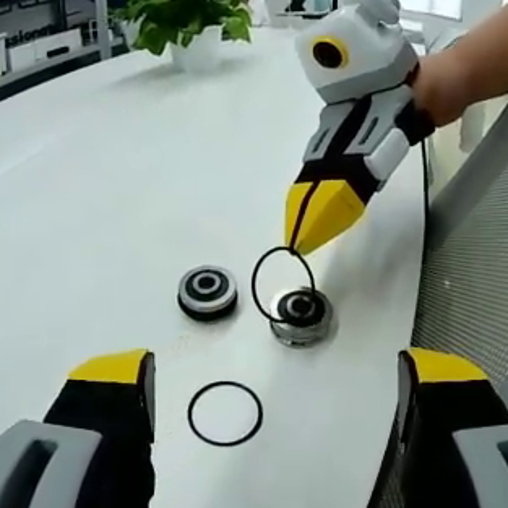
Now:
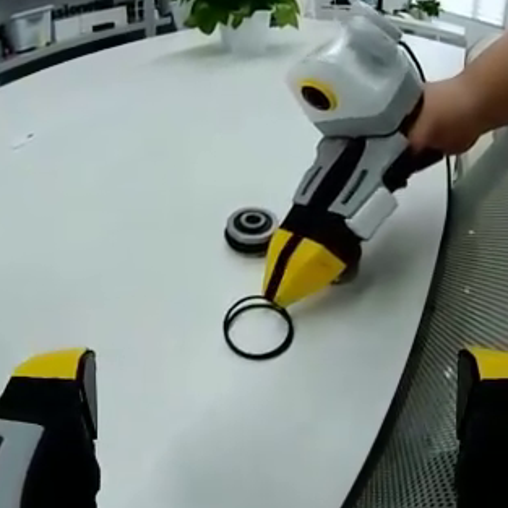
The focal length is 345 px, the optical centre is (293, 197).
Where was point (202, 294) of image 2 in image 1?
[161, 373]
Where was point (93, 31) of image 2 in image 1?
[47, 57]
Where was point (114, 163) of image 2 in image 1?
[61, 215]
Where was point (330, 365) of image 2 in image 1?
[309, 445]
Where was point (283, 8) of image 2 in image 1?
[234, 22]
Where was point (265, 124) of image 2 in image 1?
[219, 154]
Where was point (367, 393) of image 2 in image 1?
[353, 470]
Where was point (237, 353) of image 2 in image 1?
[207, 440]
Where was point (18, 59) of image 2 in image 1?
out of view
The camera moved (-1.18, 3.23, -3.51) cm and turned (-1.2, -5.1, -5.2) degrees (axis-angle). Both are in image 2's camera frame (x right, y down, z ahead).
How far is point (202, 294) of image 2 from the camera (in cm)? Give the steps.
Same point in image 1: (161, 373)
Lens distortion: too large to triangulate
Depth ≈ 23.2 cm
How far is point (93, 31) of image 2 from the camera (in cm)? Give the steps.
Same point in image 1: (47, 57)
Lens distortion: too large to triangulate
Depth ≈ 204.9 cm
